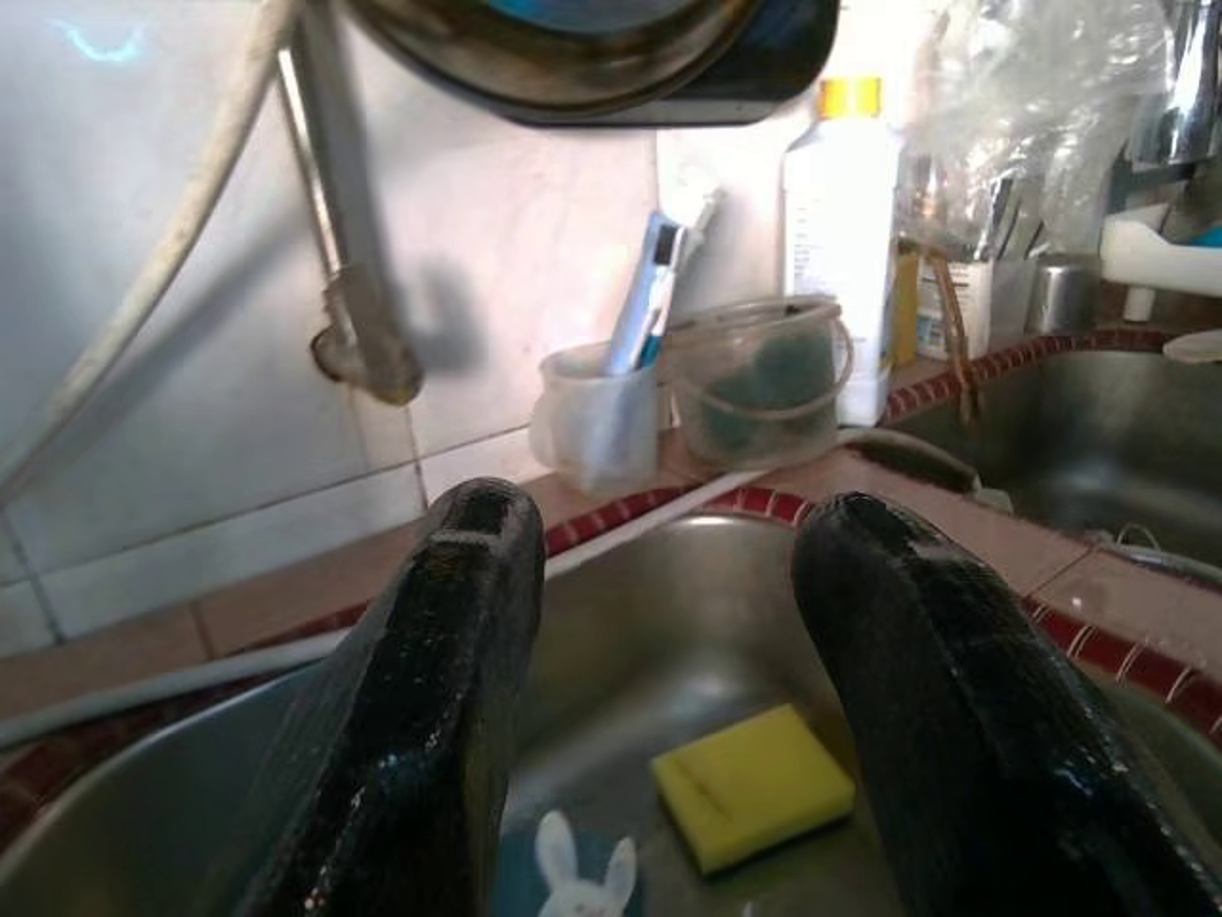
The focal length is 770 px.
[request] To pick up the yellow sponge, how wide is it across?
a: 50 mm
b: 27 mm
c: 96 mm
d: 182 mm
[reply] c
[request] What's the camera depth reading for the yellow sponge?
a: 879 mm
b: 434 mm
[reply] b
